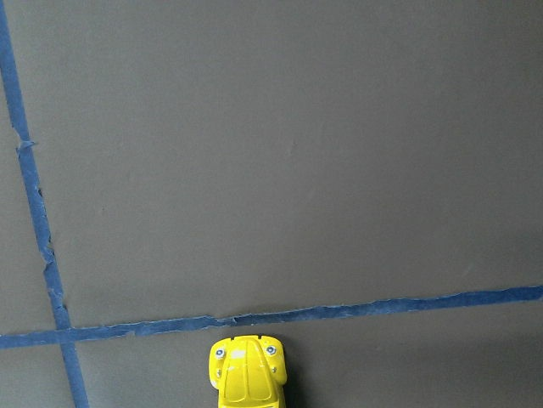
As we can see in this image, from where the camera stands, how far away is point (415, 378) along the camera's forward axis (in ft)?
0.845

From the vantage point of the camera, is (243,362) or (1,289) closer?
(243,362)

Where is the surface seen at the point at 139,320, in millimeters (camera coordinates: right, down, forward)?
(-86, 75, 258)

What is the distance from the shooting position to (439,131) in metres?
0.231

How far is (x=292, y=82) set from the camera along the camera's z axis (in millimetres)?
230

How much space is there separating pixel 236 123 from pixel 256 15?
0.061 m

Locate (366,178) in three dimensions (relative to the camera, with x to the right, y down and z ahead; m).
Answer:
(0.057, -0.017, 0.237)

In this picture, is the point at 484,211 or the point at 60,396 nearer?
the point at 484,211

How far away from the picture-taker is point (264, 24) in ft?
0.739

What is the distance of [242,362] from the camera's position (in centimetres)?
23.4

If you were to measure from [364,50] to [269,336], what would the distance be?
0.603 feet

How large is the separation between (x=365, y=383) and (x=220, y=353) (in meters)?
0.099

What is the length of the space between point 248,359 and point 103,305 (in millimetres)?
101

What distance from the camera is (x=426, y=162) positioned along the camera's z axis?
0.234m

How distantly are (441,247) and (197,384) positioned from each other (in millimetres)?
182

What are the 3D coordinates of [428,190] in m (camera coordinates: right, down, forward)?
(0.094, -0.009, 0.237)

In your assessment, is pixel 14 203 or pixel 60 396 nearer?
pixel 14 203

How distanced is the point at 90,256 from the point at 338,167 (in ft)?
0.544

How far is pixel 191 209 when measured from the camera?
0.244 meters

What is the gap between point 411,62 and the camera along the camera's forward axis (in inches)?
8.87

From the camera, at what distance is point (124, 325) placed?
258 millimetres
